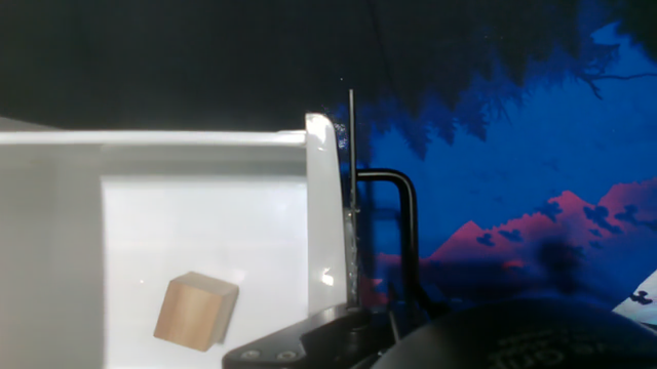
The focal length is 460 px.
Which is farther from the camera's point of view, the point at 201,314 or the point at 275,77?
the point at 275,77

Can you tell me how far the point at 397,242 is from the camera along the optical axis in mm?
363

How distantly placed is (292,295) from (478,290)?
0.519 feet

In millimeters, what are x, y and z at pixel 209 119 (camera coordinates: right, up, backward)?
(-100, 54, -373)

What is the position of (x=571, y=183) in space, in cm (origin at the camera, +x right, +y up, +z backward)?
(18.2, 0.2, -35.9)

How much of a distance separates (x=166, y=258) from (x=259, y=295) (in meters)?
0.061

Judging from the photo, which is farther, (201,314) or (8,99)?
(8,99)

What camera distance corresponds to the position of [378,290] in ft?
1.188

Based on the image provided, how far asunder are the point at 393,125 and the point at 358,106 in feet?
0.103

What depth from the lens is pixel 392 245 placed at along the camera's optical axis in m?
0.363

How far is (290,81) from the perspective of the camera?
370 millimetres

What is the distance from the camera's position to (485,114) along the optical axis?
0.362m

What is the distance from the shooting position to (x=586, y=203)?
1.175ft

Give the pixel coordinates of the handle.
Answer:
[410, 228]

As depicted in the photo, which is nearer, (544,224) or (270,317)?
(270,317)

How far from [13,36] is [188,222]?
0.811 feet

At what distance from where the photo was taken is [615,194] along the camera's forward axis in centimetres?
35.8

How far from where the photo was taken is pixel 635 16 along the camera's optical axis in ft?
1.173
